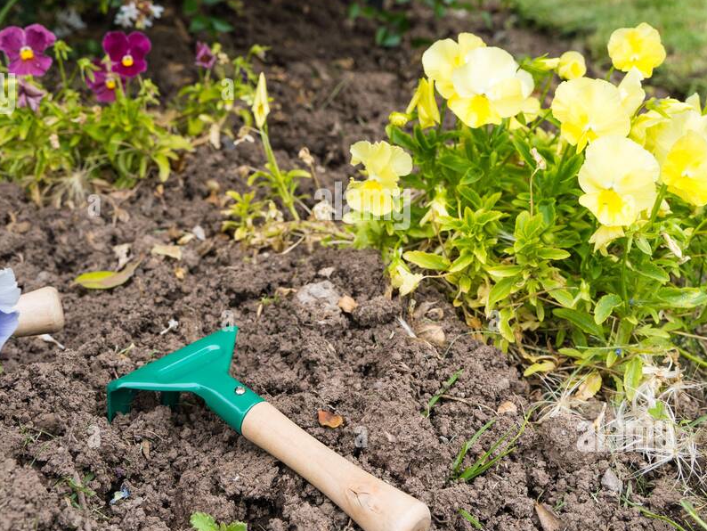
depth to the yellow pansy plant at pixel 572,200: 29.6 inches
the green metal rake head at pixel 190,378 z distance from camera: 27.5 inches
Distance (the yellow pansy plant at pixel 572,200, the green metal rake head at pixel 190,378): 10.6 inches
